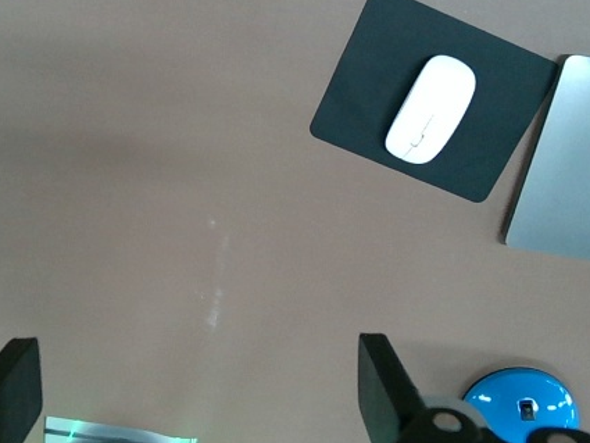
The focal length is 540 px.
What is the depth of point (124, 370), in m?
0.657
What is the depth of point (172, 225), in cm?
59.8
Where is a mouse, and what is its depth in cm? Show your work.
Pixel: (436, 102)
Endpoints: (404, 160), (460, 60)
Apparent span = √((460 - 404)² + (160 - 60)²) = 115 px
Real span ≈ 11.1 cm
Depth = focal length × real span / apparent span = 540 × 11.1 / 115 = 52.1 cm
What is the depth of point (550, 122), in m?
0.546
